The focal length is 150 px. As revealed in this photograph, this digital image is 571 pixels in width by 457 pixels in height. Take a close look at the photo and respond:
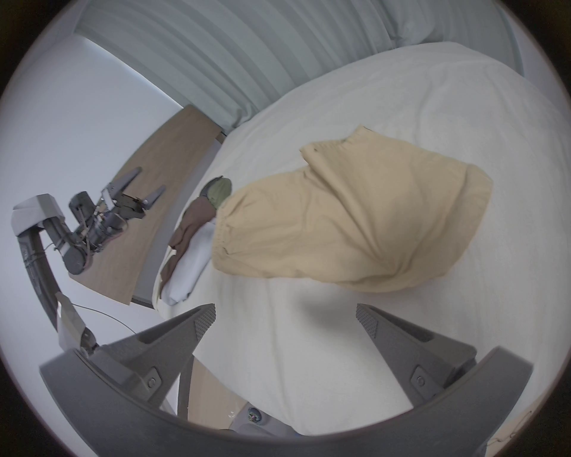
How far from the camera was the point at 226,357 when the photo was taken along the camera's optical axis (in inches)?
8.48

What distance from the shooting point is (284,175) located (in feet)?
1.017

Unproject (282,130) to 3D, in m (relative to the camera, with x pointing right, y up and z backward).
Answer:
(-0.008, 0.365, -0.515)

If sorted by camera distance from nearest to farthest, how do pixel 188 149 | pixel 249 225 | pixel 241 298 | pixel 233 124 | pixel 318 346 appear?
pixel 318 346 < pixel 241 298 < pixel 249 225 < pixel 188 149 < pixel 233 124

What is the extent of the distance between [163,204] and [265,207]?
87.0 centimetres

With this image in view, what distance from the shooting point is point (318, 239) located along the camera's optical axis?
20.3 cm

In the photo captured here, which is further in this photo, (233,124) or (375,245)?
(233,124)

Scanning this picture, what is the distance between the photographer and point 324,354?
145 millimetres

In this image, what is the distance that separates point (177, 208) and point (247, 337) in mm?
973

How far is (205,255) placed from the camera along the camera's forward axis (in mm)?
402

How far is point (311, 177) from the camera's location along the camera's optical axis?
280mm

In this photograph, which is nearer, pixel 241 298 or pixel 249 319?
pixel 249 319

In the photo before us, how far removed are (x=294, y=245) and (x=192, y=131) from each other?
1.349 meters

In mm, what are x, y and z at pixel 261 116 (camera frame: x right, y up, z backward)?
(-164, 776, -913)

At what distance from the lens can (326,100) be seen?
1.482 ft

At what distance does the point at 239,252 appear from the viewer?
0.252 meters

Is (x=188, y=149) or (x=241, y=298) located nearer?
(x=241, y=298)

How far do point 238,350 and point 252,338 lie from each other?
41 millimetres

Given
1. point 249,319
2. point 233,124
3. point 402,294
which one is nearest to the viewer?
point 402,294

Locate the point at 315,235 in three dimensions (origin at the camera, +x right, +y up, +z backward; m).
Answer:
(0.043, -0.009, -0.214)

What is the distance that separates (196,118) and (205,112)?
0.096 meters

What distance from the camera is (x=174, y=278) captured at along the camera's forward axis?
0.404 m

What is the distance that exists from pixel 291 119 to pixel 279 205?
1.491 ft
